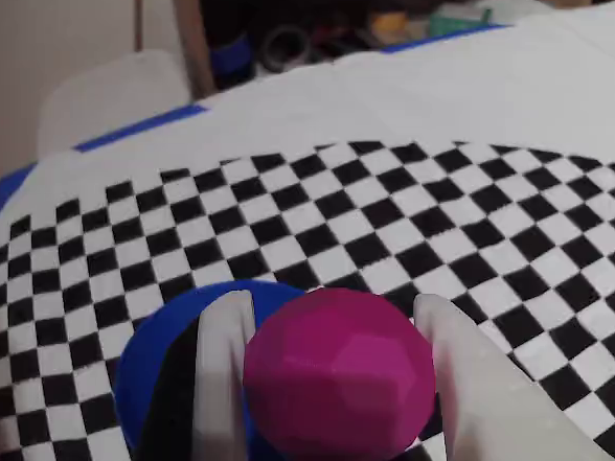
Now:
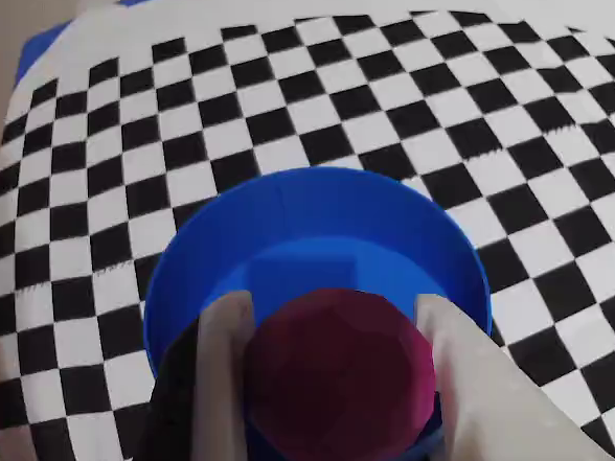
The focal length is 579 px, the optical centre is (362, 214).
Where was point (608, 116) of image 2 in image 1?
[487, 215]
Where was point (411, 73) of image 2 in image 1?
[315, 201]
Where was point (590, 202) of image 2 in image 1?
[468, 289]
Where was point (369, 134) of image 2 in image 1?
[282, 255]
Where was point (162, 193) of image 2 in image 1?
[123, 310]
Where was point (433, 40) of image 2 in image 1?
[334, 170]
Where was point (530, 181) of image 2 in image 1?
[415, 279]
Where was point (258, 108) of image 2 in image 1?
[193, 239]
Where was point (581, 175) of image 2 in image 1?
[459, 269]
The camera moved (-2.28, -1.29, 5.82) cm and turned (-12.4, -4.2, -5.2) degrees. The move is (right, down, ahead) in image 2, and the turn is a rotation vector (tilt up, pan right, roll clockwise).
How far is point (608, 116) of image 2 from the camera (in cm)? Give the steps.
Same point in image 1: (487, 215)
Lens distortion: too large to triangulate
Estimated depth ≈ 25.3 cm
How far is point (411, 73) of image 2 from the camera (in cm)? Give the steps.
Same point in image 1: (315, 201)
Lens distortion: small
Corrected for the turn = (315, 201) rotated by (12.4, 4.2, 5.2) degrees = (364, 71)
Parallax in x = 364 - 411 = -47 px
Pixels from centre = 364 - 362 = 2 px
Depth = (focal length × move right - pixels from centre × move ahead) / parallax = (579 × (-2.28) - 2 × 5.82) / (-47) = (-1320.12 - 11.64) / (-47) = -1331.76 / (-47) = 28.3 cm
